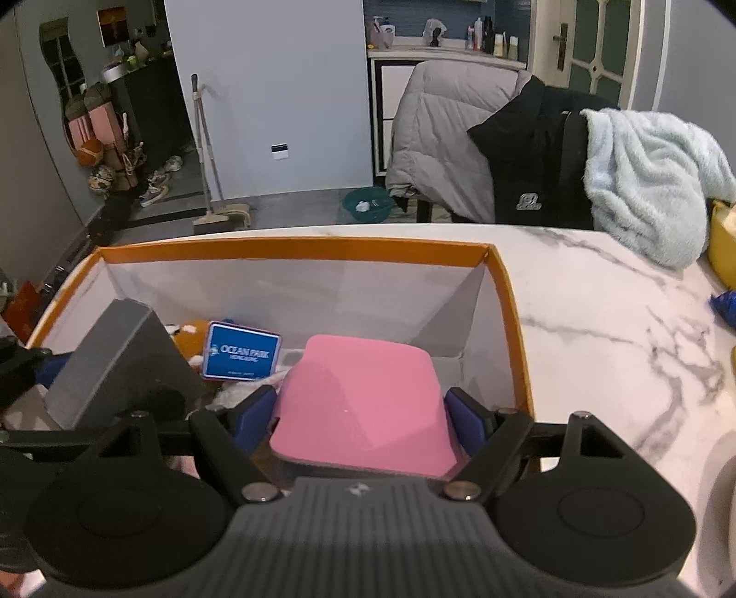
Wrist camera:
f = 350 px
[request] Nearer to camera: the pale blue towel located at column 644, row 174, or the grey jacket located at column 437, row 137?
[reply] The nearer one is the pale blue towel.
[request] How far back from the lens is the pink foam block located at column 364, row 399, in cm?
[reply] That's 12.9 cm.
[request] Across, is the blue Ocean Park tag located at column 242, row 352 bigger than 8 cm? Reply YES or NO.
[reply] NO
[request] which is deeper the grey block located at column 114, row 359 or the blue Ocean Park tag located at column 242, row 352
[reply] It would be the blue Ocean Park tag.
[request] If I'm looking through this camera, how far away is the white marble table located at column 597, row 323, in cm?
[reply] The camera is 28.7 cm from the white marble table located at column 597, row 323.
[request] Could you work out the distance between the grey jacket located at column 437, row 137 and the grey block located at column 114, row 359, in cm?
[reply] Close to 71.7 cm.
